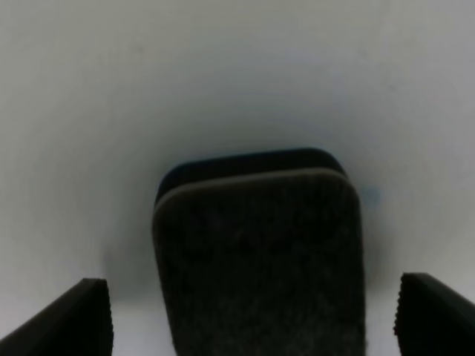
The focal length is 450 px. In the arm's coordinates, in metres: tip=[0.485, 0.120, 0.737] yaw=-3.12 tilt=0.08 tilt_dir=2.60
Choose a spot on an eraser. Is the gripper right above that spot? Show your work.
Eraser: at (260, 259)
Spot straight below the gripper: (253, 291)
Error right in the picture: about 0.001 m
Error up in the picture: about 0.016 m
Picture right, in the arm's axes = (cos(yaw), sin(yaw)) = (cos(-3.12), sin(-3.12)) = (-1.000, -0.022)
Picture up, in the arm's axes = (-sin(yaw), cos(yaw)) = (0.022, -1.000)
Move = error right * picture right + error up * picture up = 0.001 * (-1.000, -0.022) + 0.016 * (0.022, -1.000) = (-0.001, -0.016) m
Goal = tip + move = (0.485, 0.120) + (-0.001, -0.016) = (0.484, 0.104) m
Distance to move = sqrt((-0.001)^2 + (-0.016)^2) = 0.016 m
Lined up (within 0.02 m)? 0.016 < 0.02, so yes
